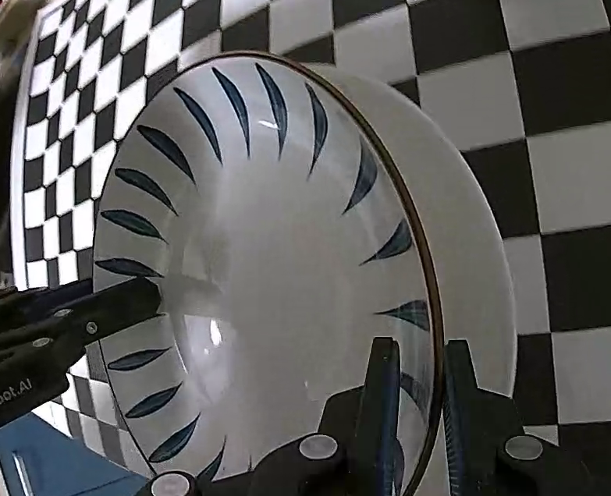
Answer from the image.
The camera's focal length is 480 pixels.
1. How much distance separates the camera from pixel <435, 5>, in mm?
Close to 199mm.
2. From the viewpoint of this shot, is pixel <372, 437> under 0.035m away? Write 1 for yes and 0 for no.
0
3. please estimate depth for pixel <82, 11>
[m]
I'd say 0.455m.
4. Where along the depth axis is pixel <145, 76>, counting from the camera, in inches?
Estimated at 13.7in.
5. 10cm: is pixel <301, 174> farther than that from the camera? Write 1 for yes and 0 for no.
1
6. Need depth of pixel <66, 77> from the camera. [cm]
That's 46.0cm.
